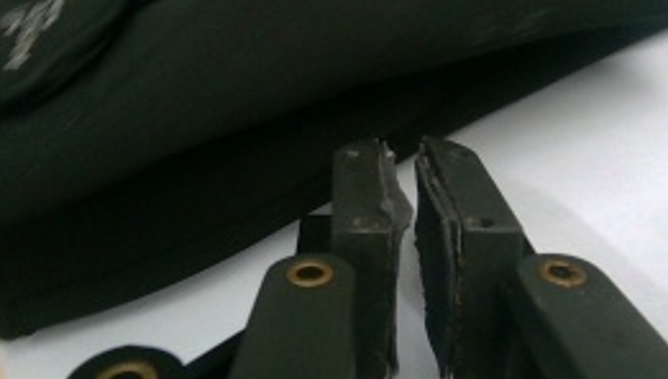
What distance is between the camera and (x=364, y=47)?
0.336 feet

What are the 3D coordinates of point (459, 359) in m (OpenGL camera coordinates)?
(0.016, -0.022, -0.073)

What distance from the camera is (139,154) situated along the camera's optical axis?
4.05 inches

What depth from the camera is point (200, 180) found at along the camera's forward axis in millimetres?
114

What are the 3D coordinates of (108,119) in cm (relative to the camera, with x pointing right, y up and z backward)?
(-4.1, 1.3, -10.2)

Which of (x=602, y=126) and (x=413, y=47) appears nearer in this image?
(x=413, y=47)

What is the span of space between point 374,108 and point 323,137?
0.013 metres

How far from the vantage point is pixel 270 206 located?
0.366 feet

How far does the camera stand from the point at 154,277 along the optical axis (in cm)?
10.9

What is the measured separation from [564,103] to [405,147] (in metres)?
0.043

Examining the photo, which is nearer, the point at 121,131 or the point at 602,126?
the point at 121,131

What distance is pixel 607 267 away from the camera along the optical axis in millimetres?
113

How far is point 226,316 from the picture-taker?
0.107 metres

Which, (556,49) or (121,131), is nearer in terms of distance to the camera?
(121,131)

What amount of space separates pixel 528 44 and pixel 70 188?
0.099m

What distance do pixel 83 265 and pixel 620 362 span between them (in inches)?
3.71

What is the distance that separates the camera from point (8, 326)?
0.110 m
